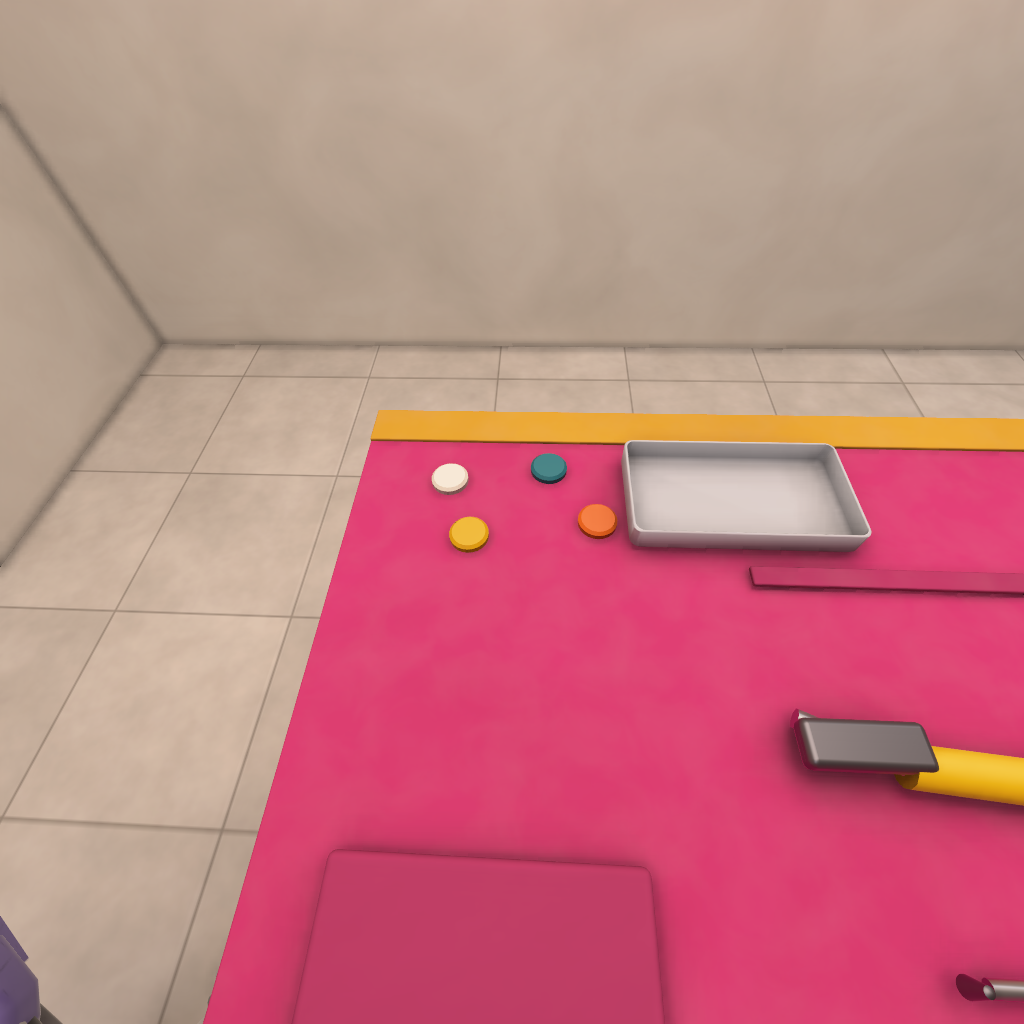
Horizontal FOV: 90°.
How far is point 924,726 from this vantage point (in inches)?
15.83

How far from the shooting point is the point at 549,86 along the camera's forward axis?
125.2 cm

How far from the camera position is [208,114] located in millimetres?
1333

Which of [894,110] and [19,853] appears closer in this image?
[19,853]

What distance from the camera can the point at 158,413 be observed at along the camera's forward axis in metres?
1.704

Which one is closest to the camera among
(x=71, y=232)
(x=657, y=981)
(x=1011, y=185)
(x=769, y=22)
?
(x=657, y=981)

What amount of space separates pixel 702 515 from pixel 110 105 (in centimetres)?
181.8

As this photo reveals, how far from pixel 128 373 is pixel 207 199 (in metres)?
0.674

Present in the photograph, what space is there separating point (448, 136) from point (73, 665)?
1609 mm

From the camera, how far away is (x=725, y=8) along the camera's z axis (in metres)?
1.127

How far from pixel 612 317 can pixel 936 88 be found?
0.922 metres

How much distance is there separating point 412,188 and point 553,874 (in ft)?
5.378

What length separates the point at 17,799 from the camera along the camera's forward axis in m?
1.035

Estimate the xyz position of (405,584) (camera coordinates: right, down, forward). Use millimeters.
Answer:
(-102, 69, 488)

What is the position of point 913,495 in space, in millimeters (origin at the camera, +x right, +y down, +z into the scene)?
(420, -17, 535)

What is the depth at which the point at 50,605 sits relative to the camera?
1292mm

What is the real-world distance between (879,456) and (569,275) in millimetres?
1297

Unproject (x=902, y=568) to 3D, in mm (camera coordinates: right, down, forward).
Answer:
(371, 54, 485)

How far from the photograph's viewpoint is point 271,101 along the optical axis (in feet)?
4.277

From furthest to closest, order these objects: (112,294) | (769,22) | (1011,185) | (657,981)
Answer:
1. (112,294)
2. (1011,185)
3. (769,22)
4. (657,981)

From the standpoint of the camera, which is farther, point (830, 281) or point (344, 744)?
point (830, 281)

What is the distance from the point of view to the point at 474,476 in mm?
566
